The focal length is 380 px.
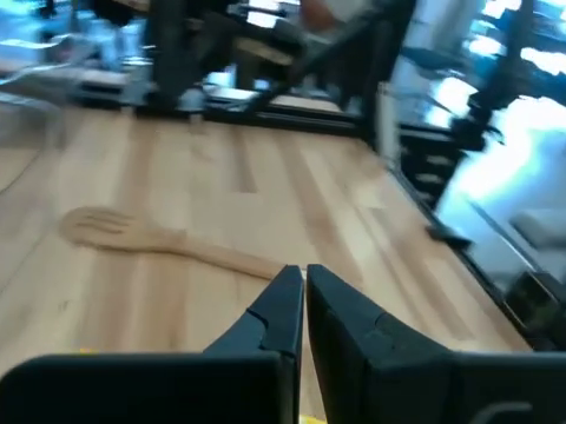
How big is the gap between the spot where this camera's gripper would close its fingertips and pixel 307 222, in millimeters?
349

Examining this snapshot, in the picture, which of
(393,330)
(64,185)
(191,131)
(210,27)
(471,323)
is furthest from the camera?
(191,131)

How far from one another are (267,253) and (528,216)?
0.620 meters

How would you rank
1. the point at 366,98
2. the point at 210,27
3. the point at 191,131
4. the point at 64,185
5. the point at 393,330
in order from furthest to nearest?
1. the point at 366,98
2. the point at 191,131
3. the point at 64,185
4. the point at 210,27
5. the point at 393,330

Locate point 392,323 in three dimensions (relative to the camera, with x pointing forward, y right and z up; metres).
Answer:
(0.070, 0.020, -0.020)

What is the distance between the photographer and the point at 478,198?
100.27 inches

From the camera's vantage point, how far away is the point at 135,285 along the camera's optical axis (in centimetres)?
32.6

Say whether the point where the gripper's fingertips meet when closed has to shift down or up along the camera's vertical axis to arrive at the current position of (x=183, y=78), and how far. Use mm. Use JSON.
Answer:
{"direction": "up", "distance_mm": 124}

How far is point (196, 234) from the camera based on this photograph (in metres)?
0.397

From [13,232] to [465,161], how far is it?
770 mm

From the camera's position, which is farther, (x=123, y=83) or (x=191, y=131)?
(x=123, y=83)

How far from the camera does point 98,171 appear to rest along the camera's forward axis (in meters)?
0.454

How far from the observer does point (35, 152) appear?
45.8 centimetres

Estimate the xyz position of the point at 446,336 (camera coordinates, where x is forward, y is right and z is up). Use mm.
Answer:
(353, 150, -114)

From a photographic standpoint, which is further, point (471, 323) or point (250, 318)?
point (471, 323)

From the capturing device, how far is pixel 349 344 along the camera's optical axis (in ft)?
0.216

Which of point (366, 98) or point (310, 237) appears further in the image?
point (366, 98)

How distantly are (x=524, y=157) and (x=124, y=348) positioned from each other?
3848mm

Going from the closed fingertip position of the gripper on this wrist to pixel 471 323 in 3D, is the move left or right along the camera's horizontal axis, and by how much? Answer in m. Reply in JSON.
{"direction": "right", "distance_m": 0.176}

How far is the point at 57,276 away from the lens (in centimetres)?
31.5

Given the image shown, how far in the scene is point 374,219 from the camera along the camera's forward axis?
0.495 metres

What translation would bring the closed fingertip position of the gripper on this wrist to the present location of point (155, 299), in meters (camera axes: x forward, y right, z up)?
(0.208, -0.115, -0.054)

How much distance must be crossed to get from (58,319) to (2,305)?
0.045m

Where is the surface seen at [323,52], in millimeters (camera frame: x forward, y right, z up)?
(617, 65, 257)

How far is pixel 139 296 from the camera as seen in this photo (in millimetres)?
317

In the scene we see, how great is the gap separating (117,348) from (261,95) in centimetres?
48.0

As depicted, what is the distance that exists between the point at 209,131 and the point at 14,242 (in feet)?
1.109
